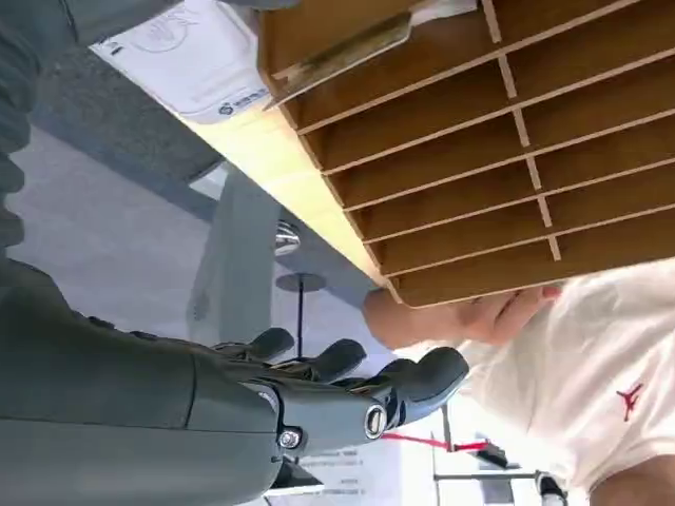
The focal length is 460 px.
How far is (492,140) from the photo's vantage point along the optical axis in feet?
0.75

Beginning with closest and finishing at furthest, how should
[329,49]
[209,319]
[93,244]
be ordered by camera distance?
[329,49]
[209,319]
[93,244]

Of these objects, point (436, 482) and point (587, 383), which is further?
point (436, 482)

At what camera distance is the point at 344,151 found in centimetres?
24.2

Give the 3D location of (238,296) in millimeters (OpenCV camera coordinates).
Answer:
(-309, 137, 1419)

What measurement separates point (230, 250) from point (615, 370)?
1092 mm

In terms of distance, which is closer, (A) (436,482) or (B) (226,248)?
(B) (226,248)

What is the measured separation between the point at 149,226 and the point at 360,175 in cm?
195.6

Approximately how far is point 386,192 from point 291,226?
1.77 metres

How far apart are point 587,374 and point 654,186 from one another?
52.6cm

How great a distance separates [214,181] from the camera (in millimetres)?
1633

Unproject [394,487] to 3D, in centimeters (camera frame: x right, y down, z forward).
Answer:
(63.6, 261.1, 504.5)

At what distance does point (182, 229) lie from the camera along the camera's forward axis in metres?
2.06

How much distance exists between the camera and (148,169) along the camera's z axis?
162.7 cm

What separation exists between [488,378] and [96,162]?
4.857 feet

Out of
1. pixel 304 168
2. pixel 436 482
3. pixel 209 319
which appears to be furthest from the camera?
pixel 436 482

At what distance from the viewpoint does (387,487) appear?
5.04m

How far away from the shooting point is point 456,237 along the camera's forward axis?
0.887 ft

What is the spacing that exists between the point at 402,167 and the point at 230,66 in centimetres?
11.4

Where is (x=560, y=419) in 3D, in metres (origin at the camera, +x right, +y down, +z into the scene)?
(0.326, 0.243, 0.667)

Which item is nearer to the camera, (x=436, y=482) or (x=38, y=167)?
(x=38, y=167)

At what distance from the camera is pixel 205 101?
28.1 cm

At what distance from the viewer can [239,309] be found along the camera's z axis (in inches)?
55.29
